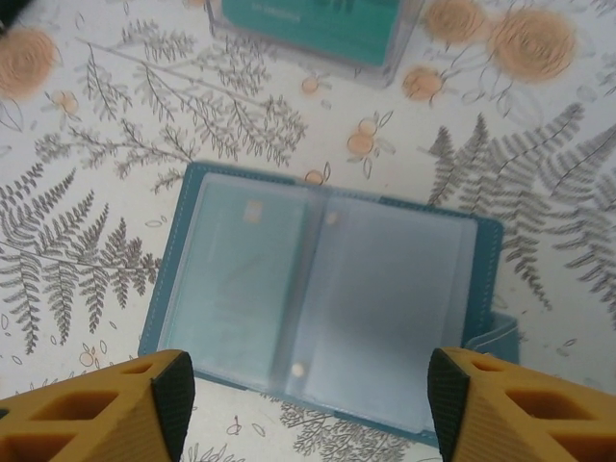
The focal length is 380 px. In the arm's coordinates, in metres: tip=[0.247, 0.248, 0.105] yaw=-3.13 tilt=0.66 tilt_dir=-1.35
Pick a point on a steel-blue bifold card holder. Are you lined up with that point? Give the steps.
Steel-blue bifold card holder: pixel (309, 295)
Going straight down, the gripper lands at: (340, 336)
Offset right in the image: about -0.014 m
Offset up in the image: about 0.018 m
Image right, in the arm's axes = (cos(yaw), sin(yaw)) = (cos(-3.13), sin(-3.13)) = (-1.000, -0.012)
Image up, in the arm's axes = (-sin(yaw), cos(yaw)) = (0.012, -1.000)
Move = offset right * image right + offset up * image up = -0.014 * (-1.000, -0.012) + 0.018 * (0.012, -1.000) = (0.014, -0.018) m
Target = tip + move = (0.247, 0.248) + (0.014, -0.018) = (0.261, 0.230) m
Distance to move = sqrt(0.014^2 + (-0.018)^2) = 0.023 m
Lined up (within 0.02 m)? 0.023 >= 0.02, so no
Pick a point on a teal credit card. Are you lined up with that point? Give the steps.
Teal credit card: pixel (349, 29)
Going straight down, the gripper lands at: (340, 336)
Offset right in the image: about 0.011 m
Offset up in the image: about 0.143 m
Image right, in the arm's axes = (cos(yaw), sin(yaw)) = (cos(-3.13), sin(-3.13)) = (-1.000, -0.012)
Image up, in the arm's axes = (-sin(yaw), cos(yaw)) = (0.012, -1.000)
Move = offset right * image right + offset up * image up = 0.011 * (-1.000, -0.012) + 0.143 * (0.012, -1.000) = (-0.009, -0.143) m
Target = tip + move = (0.247, 0.248) + (-0.009, -0.143) = (0.238, 0.105) m
Distance to move = sqrt((-0.009)^2 + (-0.143)^2) = 0.143 m
Lined up (within 0.02 m)? 0.143 >= 0.02, so no
